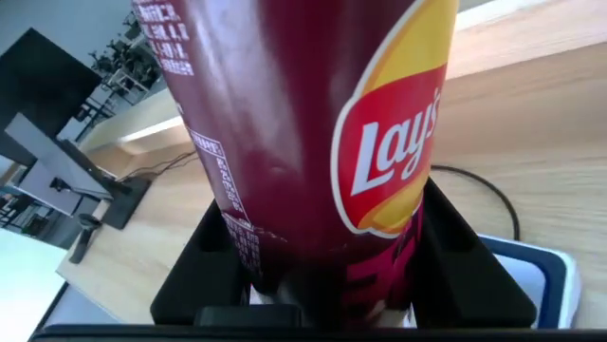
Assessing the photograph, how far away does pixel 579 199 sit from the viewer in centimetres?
29.5

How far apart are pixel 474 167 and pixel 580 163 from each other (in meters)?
0.10

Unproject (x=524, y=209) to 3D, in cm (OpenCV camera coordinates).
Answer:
(23.3, 3.7, 31.7)

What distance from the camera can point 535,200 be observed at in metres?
0.32

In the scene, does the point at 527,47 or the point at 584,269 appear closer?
the point at 584,269

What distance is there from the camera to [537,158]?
13.30 inches

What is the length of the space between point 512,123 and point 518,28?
0.374 ft

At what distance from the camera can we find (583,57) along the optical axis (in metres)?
0.36

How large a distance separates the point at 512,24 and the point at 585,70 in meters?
0.10

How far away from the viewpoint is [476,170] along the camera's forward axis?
370 mm

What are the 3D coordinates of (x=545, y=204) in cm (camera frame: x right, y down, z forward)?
(24.9, 3.1, 30.9)

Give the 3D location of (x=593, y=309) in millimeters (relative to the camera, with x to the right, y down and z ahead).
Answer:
(239, 111, 250)

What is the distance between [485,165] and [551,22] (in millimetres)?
179

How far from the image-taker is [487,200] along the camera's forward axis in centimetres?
34.2

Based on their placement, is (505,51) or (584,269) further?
(505,51)

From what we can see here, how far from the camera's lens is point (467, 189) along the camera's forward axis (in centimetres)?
36.2

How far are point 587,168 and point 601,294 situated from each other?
125mm

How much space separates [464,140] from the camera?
40.2 cm

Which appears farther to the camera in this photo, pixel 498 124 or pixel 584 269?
pixel 498 124

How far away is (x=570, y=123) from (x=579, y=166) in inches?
2.32

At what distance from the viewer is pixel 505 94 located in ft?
1.32
